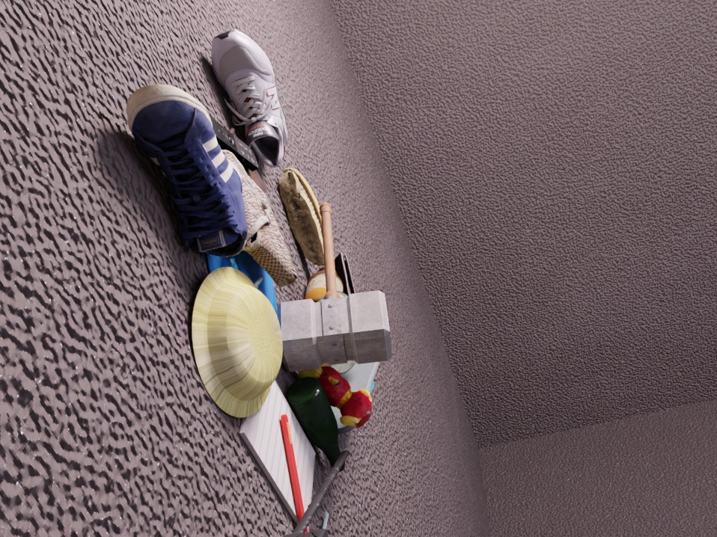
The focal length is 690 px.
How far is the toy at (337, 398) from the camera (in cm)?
107.0
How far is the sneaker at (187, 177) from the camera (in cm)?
78.0
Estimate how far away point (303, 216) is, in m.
1.265
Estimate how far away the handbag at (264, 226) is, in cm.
95.5
